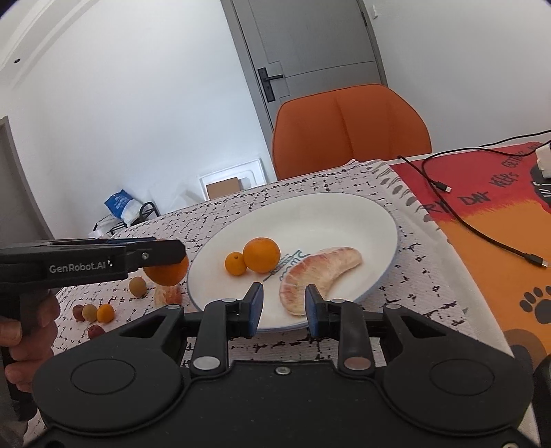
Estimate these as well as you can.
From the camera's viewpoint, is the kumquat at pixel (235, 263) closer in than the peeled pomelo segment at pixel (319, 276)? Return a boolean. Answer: False
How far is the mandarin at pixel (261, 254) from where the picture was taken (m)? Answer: Roughly 0.250 metres.
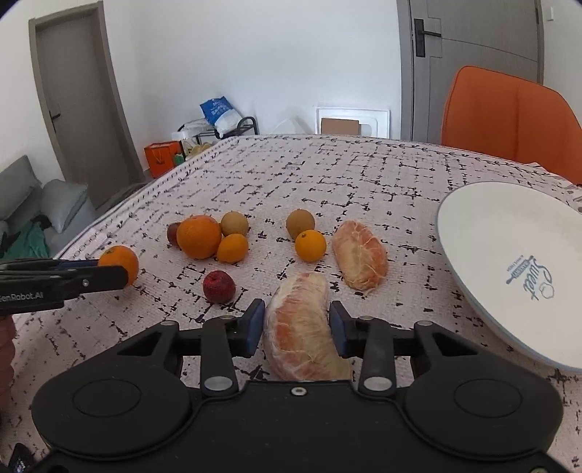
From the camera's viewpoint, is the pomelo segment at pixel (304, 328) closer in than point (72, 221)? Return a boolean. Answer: True
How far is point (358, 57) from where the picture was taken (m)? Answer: Roughly 1.298 metres.
